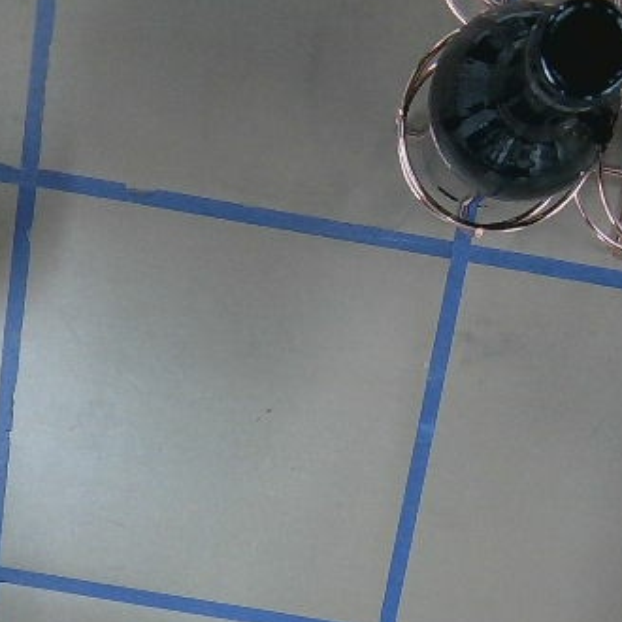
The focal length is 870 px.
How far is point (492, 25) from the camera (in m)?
0.309
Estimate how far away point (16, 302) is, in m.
0.495
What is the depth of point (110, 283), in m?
0.493
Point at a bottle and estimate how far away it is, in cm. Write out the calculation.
Location: (498, 114)
Opposite edges: (532, 4), (532, 198)
Apparent size = 198 - 4 = 194 px
Actual size ≈ 6.7 cm
Distance = focal length · actual size / apparent size = 870 · 6.7 / 194 = 30.0 cm
